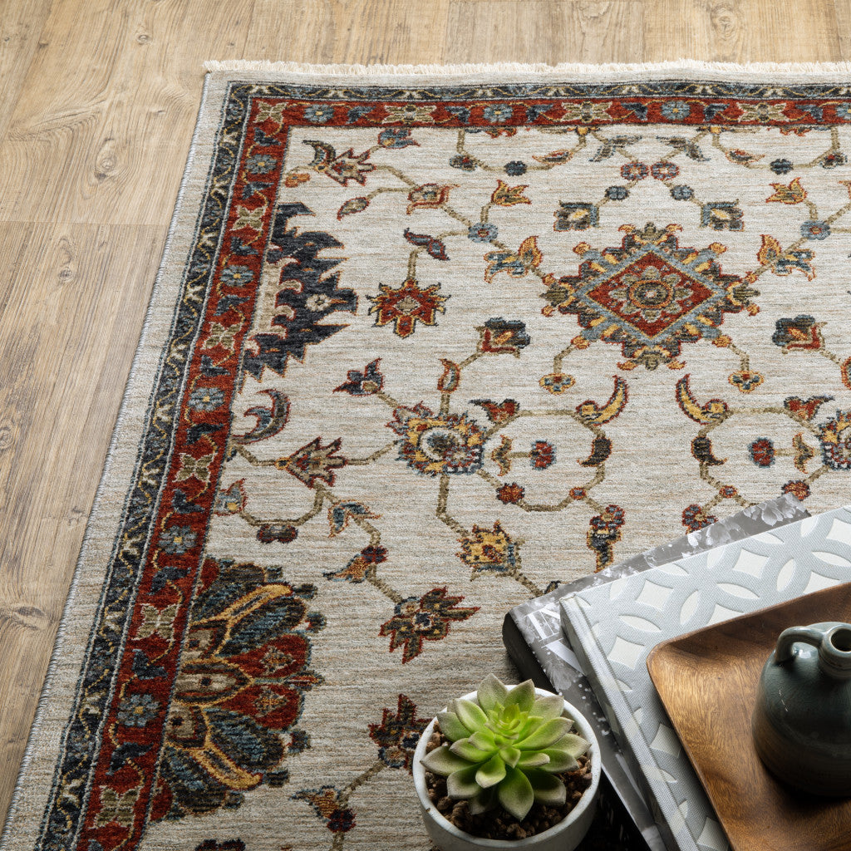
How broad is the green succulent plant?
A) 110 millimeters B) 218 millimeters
A) 110 millimeters
